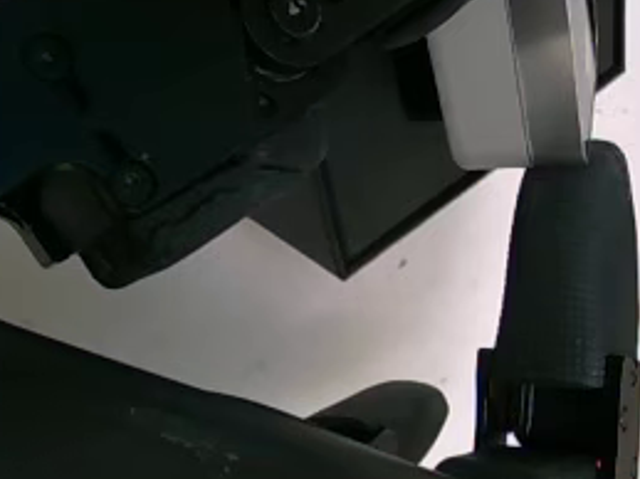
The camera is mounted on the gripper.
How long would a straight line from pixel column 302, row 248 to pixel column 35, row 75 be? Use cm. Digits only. 11.2
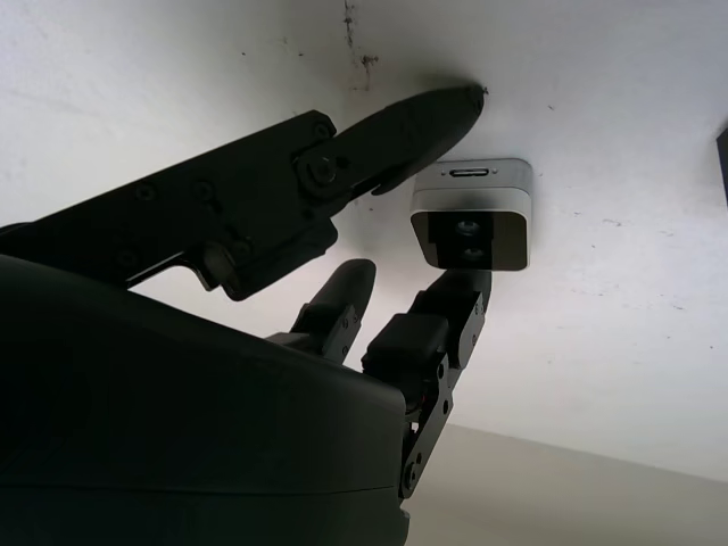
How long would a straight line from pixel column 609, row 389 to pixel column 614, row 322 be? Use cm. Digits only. 13.0
